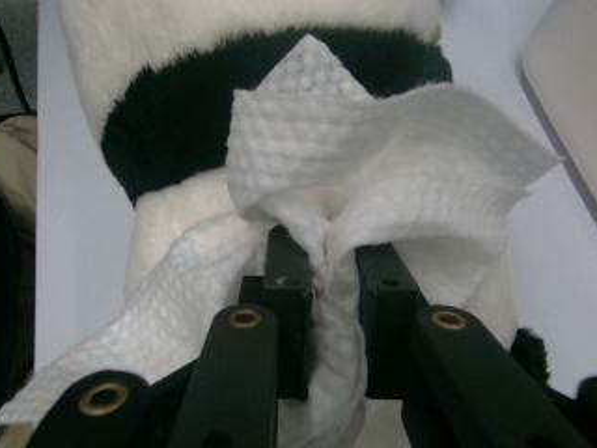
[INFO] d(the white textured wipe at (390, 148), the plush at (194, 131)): 5.3 cm
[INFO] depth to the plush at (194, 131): 10.9 cm
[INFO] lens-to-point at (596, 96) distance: 22.6 cm
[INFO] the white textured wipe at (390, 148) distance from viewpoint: 8.9 cm
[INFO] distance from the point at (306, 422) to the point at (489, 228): 5.9 cm
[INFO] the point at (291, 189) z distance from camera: 9.0 cm
